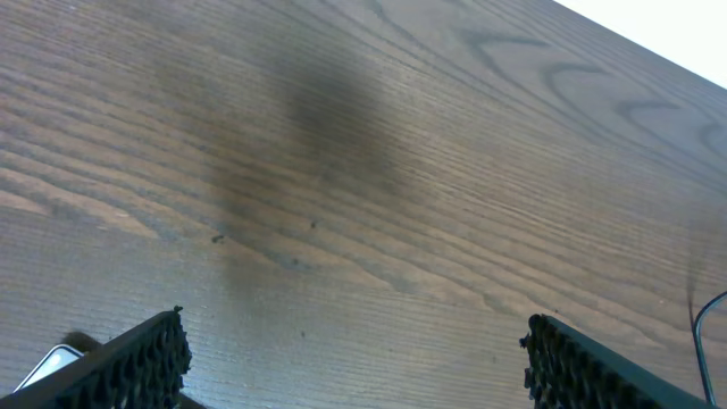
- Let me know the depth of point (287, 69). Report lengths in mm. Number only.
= 286
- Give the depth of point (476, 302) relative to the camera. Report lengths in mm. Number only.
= 293
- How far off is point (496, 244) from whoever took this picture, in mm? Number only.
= 312
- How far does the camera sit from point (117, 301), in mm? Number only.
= 215
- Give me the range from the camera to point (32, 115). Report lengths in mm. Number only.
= 222
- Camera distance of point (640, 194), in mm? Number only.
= 387
